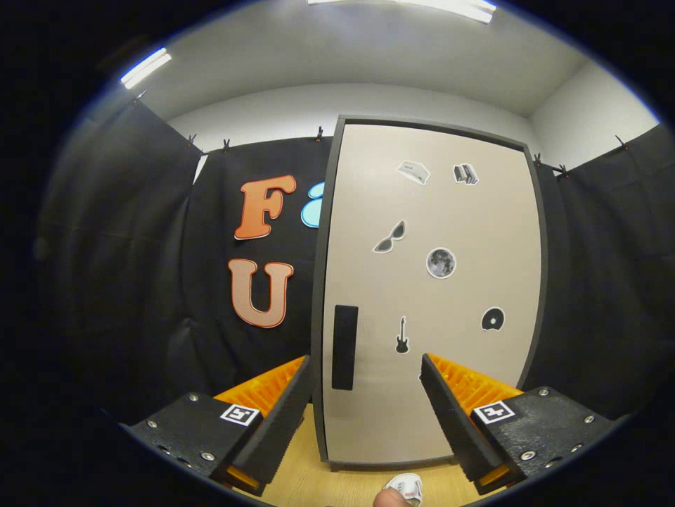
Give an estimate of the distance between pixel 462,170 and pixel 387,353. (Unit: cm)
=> 33.9
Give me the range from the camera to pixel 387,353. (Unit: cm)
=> 28.3
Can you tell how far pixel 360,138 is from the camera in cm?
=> 33.8
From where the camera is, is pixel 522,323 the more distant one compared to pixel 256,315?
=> no
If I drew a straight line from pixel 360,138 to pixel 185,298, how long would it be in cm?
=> 101.2
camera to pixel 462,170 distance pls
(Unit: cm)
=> 30.6
